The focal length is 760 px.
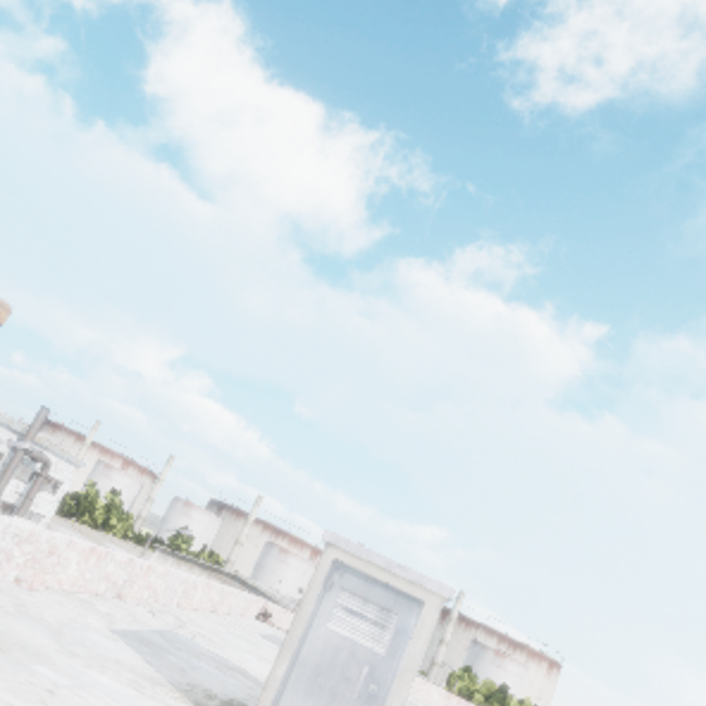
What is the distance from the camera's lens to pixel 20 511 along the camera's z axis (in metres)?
46.7

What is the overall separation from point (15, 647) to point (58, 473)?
48.2 meters

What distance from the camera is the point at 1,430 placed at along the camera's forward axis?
43.1 meters

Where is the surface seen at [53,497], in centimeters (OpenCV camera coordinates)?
(-2133, 1021, 5238)

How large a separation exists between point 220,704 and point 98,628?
2.40 m

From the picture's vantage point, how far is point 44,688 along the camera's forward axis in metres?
6.31

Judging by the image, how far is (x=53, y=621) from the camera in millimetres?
9321

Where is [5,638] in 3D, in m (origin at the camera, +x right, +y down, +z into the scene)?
(-3.44, 2.80, 7.30)

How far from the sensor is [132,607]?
48.0ft

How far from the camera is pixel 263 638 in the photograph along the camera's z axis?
906 inches

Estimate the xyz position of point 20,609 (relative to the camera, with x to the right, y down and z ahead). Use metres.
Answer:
(-4.06, 3.11, 9.00)

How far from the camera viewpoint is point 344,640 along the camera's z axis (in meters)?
8.14

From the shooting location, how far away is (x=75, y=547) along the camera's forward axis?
12.0m

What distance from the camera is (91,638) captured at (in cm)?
951

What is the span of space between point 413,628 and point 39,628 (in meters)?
4.21
